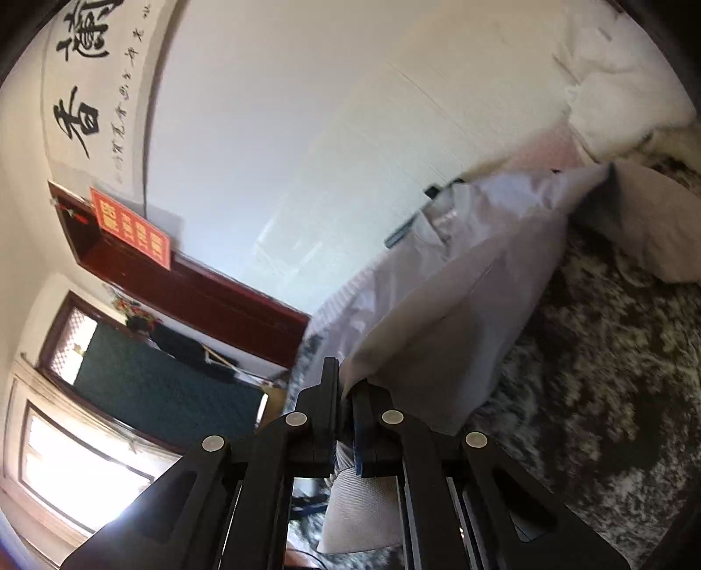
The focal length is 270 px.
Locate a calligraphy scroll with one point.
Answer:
[83,88]

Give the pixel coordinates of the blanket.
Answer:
[605,377]

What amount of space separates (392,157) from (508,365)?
527 millimetres

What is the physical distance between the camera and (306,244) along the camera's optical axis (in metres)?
0.894

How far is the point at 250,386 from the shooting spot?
94.44 inches

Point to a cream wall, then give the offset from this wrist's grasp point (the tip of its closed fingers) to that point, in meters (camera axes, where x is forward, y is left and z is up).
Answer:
(307, 132), offset (0.434, 0.090, 0.434)

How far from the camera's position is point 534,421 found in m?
0.229

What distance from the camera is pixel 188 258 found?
1053 millimetres

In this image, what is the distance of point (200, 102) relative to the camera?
0.485 m

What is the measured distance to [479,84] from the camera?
38.4 cm

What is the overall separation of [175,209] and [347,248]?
25.76 inches

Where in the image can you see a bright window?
[75,465]

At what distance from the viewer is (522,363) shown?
27.9 centimetres

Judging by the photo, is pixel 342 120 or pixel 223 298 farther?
pixel 223 298

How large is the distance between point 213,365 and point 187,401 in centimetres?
46.1

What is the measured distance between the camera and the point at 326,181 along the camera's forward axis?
0.682 m

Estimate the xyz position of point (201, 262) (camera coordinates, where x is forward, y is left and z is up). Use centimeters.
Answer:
(106.9, 62.8, 15.3)

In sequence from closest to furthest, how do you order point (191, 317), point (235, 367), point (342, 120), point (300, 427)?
point (300, 427), point (342, 120), point (191, 317), point (235, 367)

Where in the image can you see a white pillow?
(622, 79)

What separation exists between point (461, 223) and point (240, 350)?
183.3 centimetres

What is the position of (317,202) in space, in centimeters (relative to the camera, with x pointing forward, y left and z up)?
(74.5, 7.6, 27.2)

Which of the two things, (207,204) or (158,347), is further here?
(158,347)
